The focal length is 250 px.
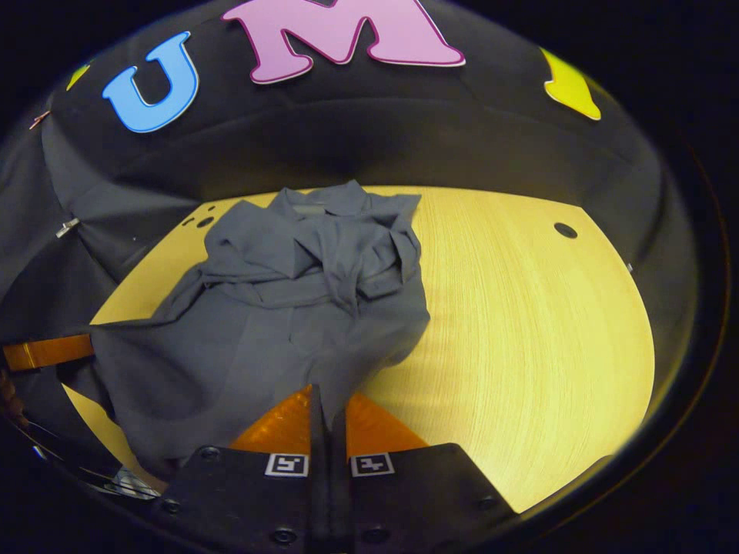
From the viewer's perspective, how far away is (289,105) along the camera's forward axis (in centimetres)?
33.0

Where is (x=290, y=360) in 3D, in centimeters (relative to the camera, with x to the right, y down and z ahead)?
(-8.3, 10.3, 24.3)

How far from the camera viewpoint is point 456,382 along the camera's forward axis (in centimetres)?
21.9

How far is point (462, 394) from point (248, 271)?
31.3cm

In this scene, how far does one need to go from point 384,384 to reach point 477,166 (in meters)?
0.491

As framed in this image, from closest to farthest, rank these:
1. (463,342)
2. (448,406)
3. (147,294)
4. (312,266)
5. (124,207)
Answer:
(448,406) < (463,342) < (312,266) < (147,294) < (124,207)

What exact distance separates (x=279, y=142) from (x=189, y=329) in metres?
0.442

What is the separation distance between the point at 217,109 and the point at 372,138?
325mm

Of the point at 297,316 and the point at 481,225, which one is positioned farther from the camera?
the point at 481,225

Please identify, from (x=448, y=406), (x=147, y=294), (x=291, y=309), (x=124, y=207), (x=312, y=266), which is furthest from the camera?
(x=124, y=207)

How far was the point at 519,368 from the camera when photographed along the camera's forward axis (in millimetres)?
217

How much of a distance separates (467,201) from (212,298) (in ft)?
1.716

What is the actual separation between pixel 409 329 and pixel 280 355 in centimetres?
14.6

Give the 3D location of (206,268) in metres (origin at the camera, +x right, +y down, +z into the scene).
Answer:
(-0.238, -0.017, 0.306)

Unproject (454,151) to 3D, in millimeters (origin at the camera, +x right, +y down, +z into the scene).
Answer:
(182, -282, 415)

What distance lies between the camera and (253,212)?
354mm

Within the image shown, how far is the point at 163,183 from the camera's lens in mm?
495

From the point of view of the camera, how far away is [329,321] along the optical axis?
274mm

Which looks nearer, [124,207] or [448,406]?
[448,406]

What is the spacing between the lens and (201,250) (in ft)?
1.448

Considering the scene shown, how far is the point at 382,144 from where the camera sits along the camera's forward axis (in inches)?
16.69

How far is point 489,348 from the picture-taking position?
0.796ft
